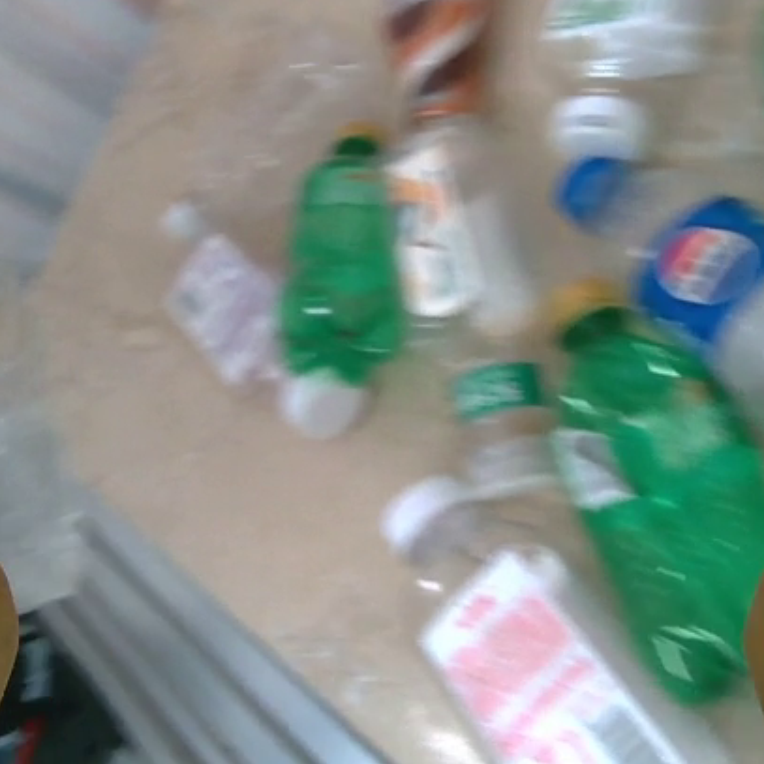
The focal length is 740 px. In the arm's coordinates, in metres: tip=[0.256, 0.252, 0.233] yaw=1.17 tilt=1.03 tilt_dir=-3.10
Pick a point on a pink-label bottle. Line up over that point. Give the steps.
Pink-label bottle: pixel (530, 684)
Going straight down, the gripper lands at: (713, 636)
Gap right in the image ≈ -0.061 m
Gap up in the image ≈ -0.014 m
Image right, in the arm's axes = (cos(yaw), sin(yaw)) = (cos(1.17), sin(1.17)) = (0.390, 0.921)
Image up, in the arm's axes = (-sin(yaw), cos(yaw)) = (-0.921, 0.390)
Move = gap right × image right + gap up × image up = -0.061 × (0.390, 0.921) + (-0.014) × (-0.921, 0.390) = (-0.011, -0.062) m
Goal = tip + move = (0.256, 0.252) + (-0.011, -0.062) = (0.245, 0.190) m
Distance to move = √((-0.011)² + (-0.062)²) = 0.063 m
Lined up to begin with (within 0.02 m)? 0.063 ≥ 0.02, so no
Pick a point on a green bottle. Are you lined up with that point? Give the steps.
Green bottle: pixel (661, 524)
Going straight down, the gripper lands at: (713, 636)
Gap right in the image ≈ -0.011 m
Gap up in the image ≈ 0.036 m
Image right, in the arm's axes = (cos(yaw), sin(yaw)) = (cos(1.17), sin(1.17)) = (0.390, 0.921)
Image up, in the arm's axes = (-sin(yaw), cos(yaw)) = (-0.921, 0.390)
Move = gap right × image right + gap up × image up = -0.011 × (0.390, 0.921) + 0.036 × (-0.921, 0.390) = (-0.037, 0.004) m
Goal = tip + move = (0.256, 0.252) + (-0.037, 0.004) = (0.219, 0.256) m
Distance to move = √((-0.037)² + 0.004²) = 0.037 m
Lined up (within 0.02 m)? 0.037 ≥ 0.02, so no
